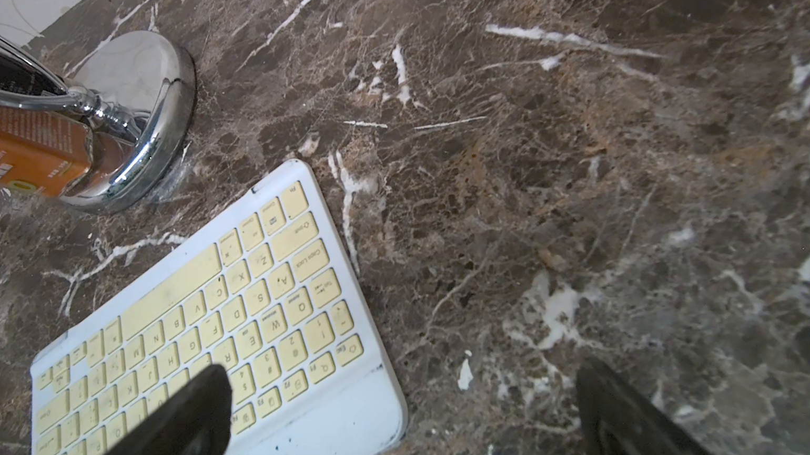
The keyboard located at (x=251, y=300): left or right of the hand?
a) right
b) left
b)
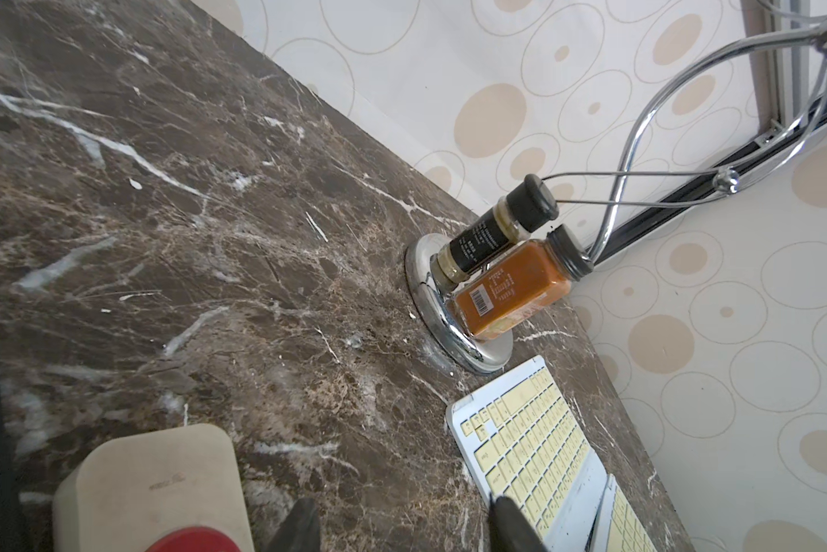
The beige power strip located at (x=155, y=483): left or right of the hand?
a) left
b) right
a)
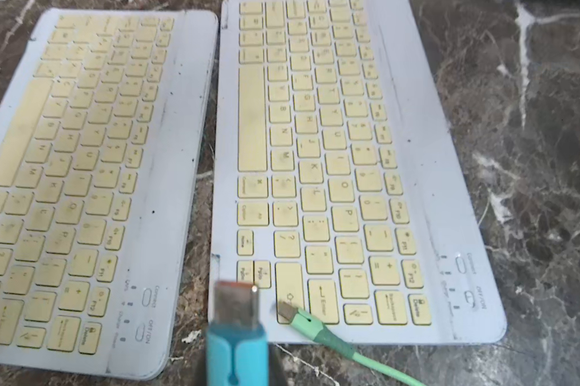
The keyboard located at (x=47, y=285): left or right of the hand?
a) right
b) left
b)
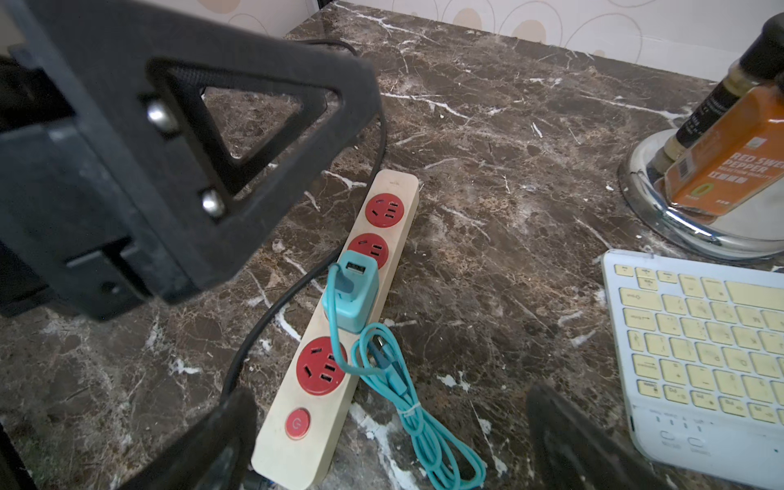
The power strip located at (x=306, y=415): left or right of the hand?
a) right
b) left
b)
